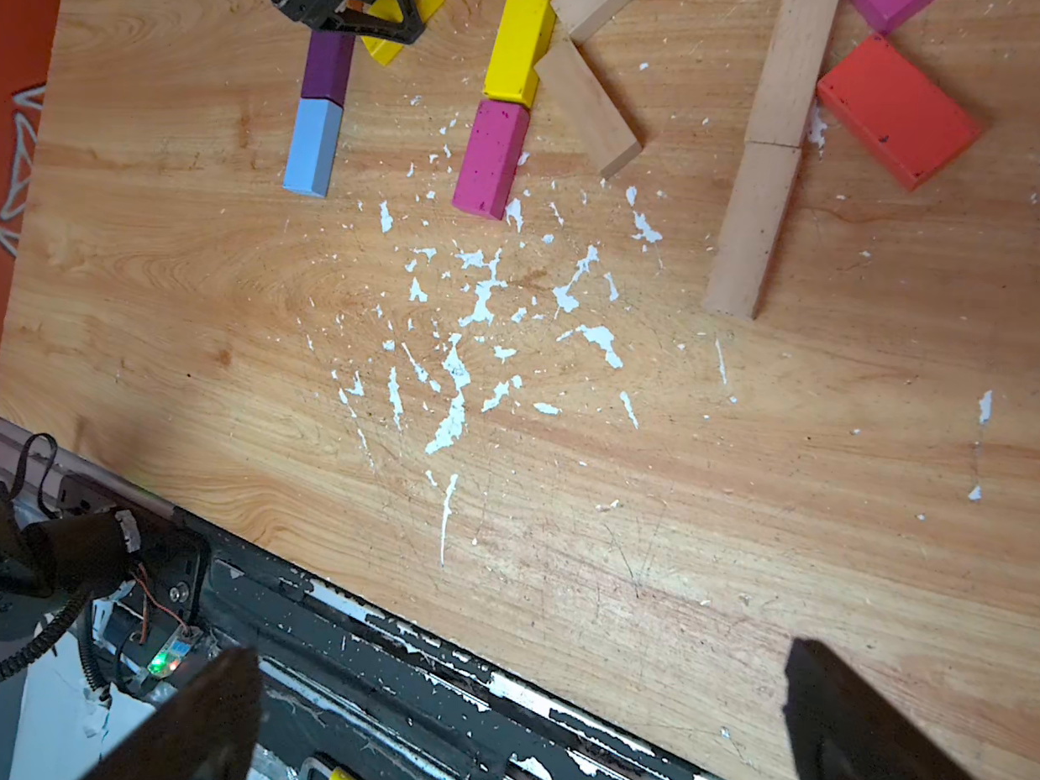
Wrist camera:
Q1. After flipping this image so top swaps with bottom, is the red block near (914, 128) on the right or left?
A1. right

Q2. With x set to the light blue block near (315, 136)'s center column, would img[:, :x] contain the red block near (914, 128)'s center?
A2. no

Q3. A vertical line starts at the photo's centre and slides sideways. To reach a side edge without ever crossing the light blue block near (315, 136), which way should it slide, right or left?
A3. right

